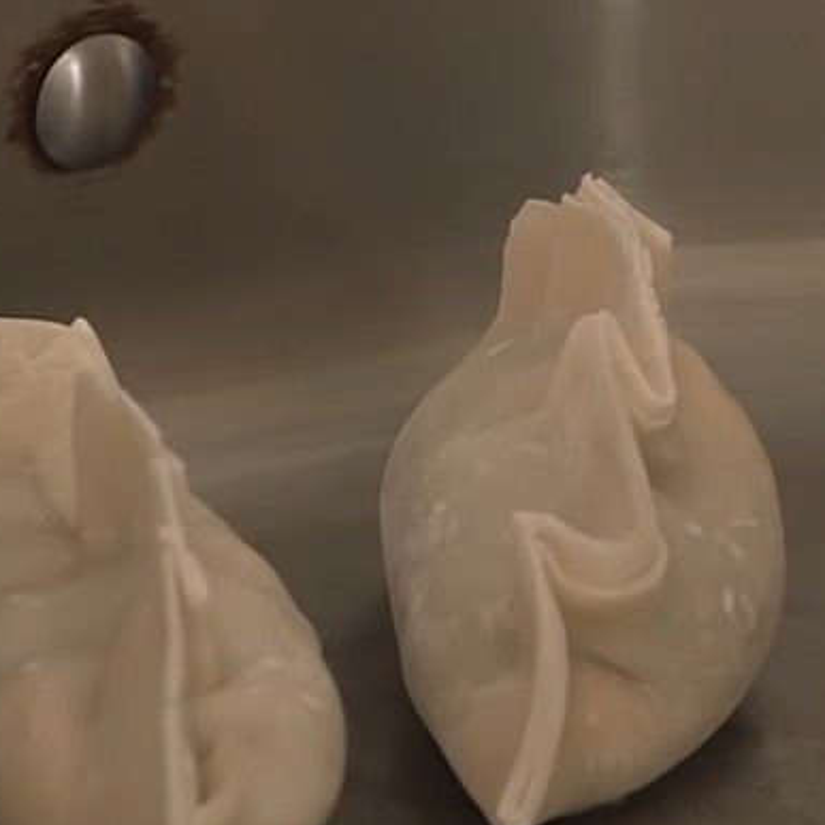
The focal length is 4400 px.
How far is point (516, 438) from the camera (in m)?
0.448
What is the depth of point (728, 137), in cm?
51.5
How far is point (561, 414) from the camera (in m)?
0.443
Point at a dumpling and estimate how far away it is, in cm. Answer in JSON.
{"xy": [580, 529], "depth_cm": 44.0}
